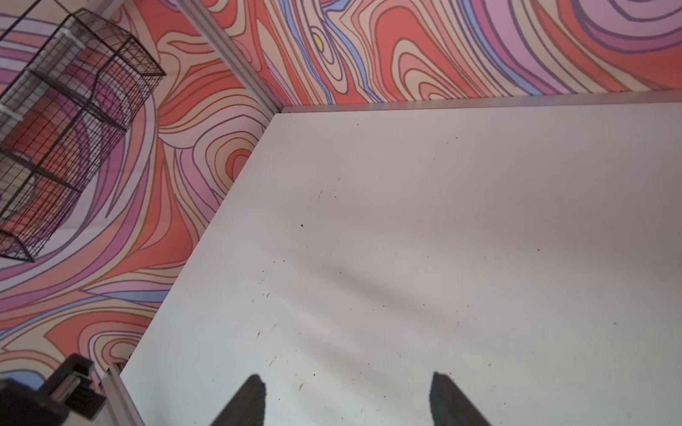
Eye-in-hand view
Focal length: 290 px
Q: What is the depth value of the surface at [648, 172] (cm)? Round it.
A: Approximately 32 cm
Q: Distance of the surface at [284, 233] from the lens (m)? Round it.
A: Approximately 0.57 m
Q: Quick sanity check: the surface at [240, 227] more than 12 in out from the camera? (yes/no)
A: Yes
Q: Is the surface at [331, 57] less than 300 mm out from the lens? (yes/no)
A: No
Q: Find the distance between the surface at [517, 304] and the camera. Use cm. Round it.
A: Approximately 32 cm
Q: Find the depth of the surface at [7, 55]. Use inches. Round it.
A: Approximately 19 in
